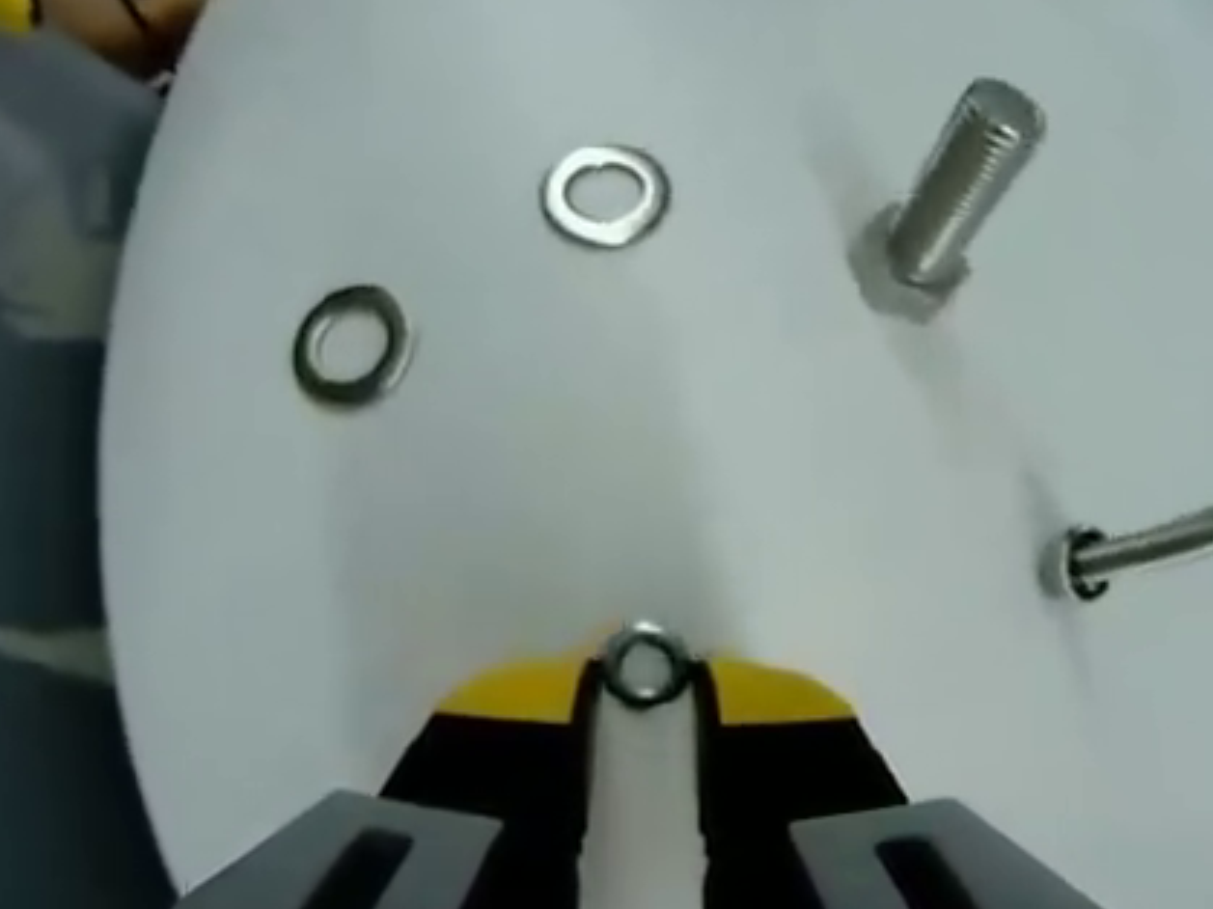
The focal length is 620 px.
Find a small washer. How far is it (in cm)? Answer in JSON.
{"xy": [580, 227], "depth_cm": 16.3}
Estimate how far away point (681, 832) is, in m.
0.109
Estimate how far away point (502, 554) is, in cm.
13.3
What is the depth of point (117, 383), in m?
0.150
